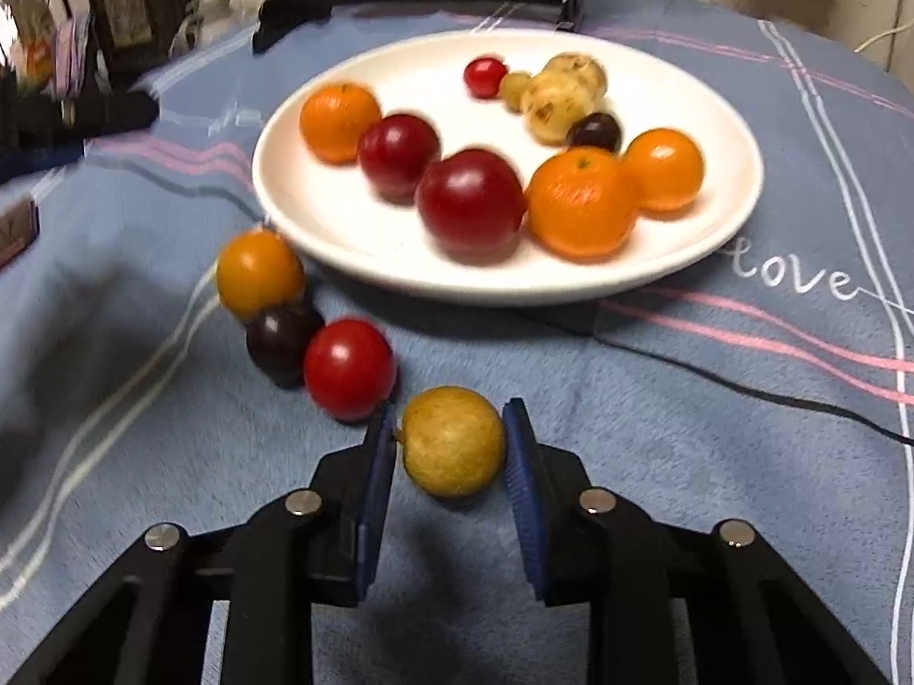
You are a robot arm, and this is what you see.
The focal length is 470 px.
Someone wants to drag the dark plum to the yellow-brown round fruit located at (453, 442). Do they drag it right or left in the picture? right
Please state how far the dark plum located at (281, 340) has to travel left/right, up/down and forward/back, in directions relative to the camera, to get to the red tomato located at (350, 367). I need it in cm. right by 2.6, down by 0.7, back by 1.0
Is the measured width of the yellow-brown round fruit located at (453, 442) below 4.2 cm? yep
